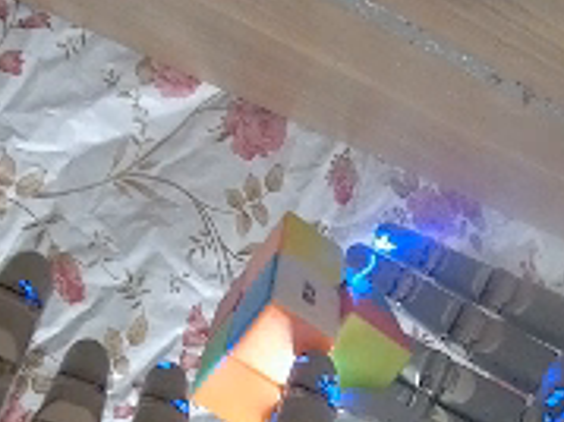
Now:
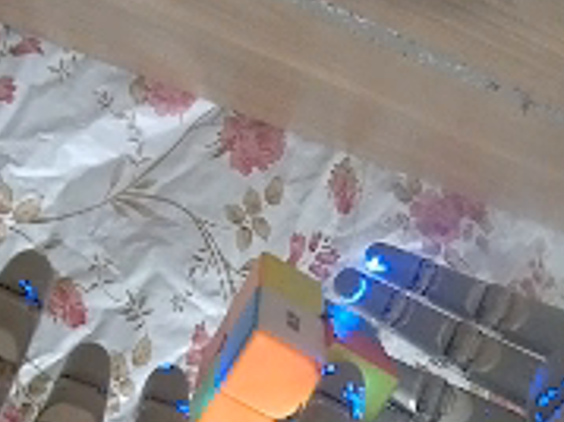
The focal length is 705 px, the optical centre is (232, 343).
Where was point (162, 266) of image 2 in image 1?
[161, 246]
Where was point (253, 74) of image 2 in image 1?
[259, 57]
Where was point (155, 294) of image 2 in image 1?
[154, 273]
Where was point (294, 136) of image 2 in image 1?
[296, 125]
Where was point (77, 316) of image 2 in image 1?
[75, 292]
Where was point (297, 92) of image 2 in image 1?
[301, 79]
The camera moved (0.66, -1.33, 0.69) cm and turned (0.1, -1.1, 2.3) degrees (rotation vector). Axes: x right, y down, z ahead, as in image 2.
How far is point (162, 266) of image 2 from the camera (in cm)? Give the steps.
Same point in image 1: (161, 246)
Lens distortion: small, but non-square pixels can throw off triangulation
Depth by eye ≈ 60.6 cm
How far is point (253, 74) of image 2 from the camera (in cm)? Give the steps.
Same point in image 1: (259, 57)
Lens distortion: small, but non-square pixels can throw off triangulation
Depth by eye ≈ 48.7 cm
